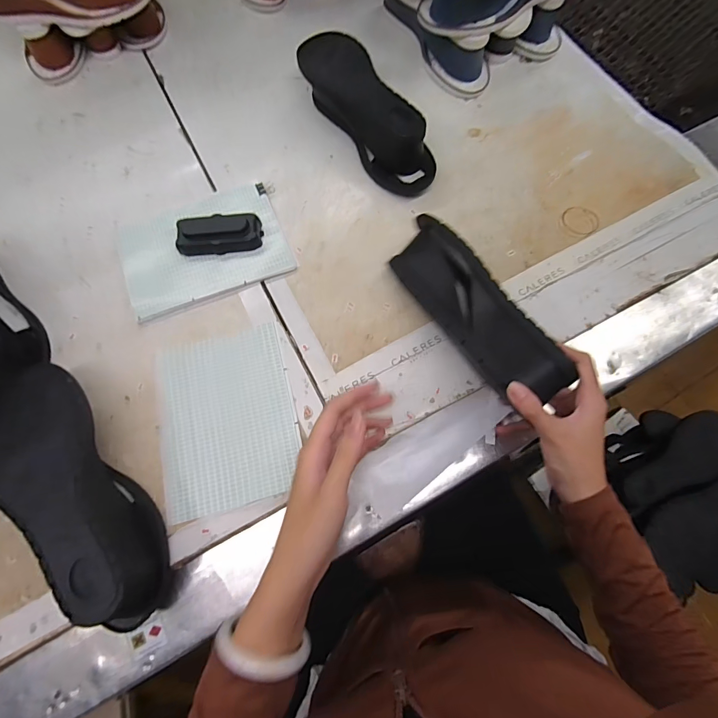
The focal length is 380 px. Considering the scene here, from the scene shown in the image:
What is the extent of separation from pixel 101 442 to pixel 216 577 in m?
0.198

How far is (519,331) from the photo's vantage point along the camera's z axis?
0.386 metres

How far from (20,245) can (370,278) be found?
48.3 centimetres

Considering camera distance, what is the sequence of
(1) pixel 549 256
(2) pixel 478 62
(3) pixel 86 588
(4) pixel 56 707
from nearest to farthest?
1. (3) pixel 86 588
2. (4) pixel 56 707
3. (1) pixel 549 256
4. (2) pixel 478 62

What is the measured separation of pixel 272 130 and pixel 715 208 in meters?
0.644

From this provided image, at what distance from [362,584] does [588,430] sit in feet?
1.457

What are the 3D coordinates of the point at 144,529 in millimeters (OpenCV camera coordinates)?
(-217, 173, 389)

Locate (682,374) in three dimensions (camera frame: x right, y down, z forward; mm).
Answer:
(1000, 47, 1187)

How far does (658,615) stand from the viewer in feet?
1.051

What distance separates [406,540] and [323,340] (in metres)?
0.383

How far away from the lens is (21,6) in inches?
21.44

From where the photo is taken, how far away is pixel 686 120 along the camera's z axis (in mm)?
880

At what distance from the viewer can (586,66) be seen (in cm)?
63.4

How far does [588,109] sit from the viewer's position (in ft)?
1.982

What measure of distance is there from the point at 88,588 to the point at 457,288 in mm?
436

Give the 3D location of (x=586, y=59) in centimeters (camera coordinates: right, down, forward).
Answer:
(37.7, -49.7, 63.7)

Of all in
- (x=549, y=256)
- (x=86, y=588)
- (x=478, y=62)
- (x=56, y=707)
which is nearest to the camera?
(x=86, y=588)

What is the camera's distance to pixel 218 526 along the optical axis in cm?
40.6

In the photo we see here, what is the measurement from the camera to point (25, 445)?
0.360 m

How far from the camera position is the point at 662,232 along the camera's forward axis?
1.703ft

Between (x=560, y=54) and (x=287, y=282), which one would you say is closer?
(x=287, y=282)

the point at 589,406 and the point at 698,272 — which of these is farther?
the point at 698,272

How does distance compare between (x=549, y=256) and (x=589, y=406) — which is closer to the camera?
(x=589, y=406)
